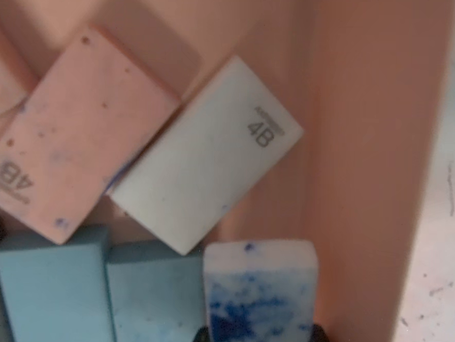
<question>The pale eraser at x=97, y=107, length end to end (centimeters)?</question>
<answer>Around 4.6 cm, longest side.</answer>
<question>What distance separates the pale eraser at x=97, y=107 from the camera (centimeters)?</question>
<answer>Roughly 8.0 cm.</answer>
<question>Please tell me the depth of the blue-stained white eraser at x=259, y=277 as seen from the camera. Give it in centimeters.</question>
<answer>8.2 cm or so.</answer>
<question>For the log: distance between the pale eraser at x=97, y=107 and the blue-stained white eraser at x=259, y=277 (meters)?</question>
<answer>Around 0.053 m, point to point.</answer>
